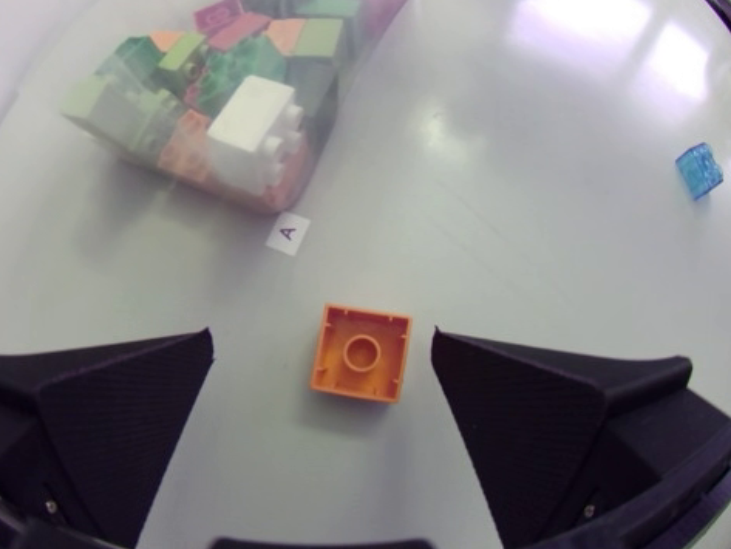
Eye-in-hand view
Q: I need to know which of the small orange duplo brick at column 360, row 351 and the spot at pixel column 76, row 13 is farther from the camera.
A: It's the spot at pixel column 76, row 13.
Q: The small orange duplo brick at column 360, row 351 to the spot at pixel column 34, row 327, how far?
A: About 0.204 metres, straight-line.
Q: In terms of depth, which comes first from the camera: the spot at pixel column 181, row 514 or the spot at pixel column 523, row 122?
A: The nearer one is the spot at pixel column 181, row 514.
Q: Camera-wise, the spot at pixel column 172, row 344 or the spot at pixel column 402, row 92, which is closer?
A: It looks like the spot at pixel column 172, row 344 is nearer.
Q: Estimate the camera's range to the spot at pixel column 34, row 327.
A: Approximately 0.145 metres.
